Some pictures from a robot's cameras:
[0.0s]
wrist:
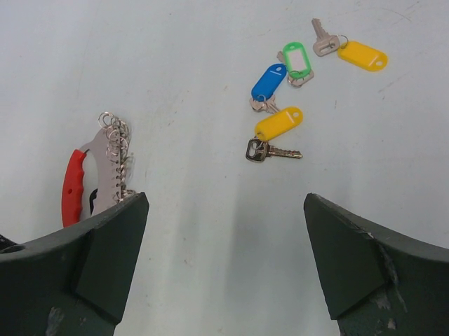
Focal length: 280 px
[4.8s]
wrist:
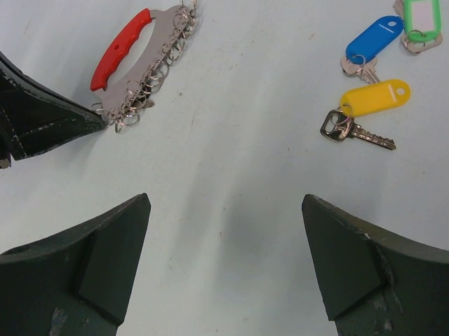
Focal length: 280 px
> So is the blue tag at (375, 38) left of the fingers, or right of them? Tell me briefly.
Confirmed: right.
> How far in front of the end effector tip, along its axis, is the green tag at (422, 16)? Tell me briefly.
142 millimetres ahead.
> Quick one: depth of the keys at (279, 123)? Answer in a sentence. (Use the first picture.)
I'd say 263 millimetres.
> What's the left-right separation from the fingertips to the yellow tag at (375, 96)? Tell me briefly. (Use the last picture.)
Maybe 112 millimetres right.
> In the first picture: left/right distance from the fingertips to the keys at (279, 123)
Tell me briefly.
51 millimetres right, approximately.
